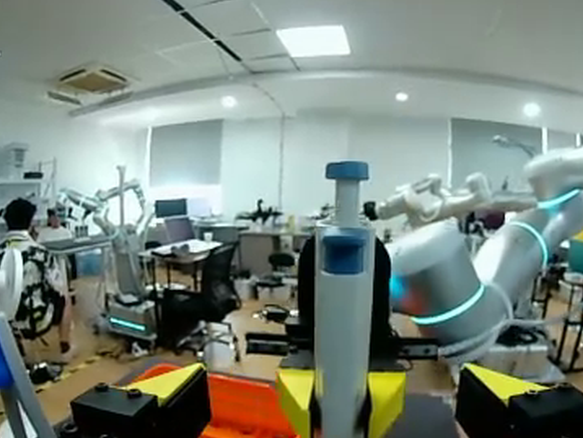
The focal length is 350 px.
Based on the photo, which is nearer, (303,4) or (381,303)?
(381,303)

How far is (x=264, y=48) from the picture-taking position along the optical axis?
3102mm

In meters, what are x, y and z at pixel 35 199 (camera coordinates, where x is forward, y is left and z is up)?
(3.848, 3.598, 0.341)

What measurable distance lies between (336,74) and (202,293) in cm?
268.5

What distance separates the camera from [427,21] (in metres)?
2.309

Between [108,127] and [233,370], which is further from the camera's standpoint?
[108,127]

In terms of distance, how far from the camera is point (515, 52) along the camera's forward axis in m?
2.463

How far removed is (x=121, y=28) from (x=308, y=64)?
2001mm

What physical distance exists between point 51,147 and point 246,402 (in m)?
5.234

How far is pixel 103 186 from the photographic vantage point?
5.262 m

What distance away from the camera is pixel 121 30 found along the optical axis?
241.4 cm

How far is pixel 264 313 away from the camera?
9.771 feet

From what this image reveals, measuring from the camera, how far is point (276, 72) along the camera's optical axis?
12.176ft

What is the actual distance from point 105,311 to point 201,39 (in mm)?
2629

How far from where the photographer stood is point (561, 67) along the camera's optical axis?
2.421 metres

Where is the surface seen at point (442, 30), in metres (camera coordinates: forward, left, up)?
(2.395, -1.206, 1.622)

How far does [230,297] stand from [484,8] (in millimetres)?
2858

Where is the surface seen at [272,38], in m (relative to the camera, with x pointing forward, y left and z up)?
(2.863, 0.207, 1.657)

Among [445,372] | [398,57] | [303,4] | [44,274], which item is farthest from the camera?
[398,57]

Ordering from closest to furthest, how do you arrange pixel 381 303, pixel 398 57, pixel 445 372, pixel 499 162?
pixel 381 303 → pixel 445 372 → pixel 398 57 → pixel 499 162

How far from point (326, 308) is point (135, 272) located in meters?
3.041

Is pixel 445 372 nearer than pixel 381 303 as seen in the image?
No

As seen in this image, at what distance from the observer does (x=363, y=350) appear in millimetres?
132
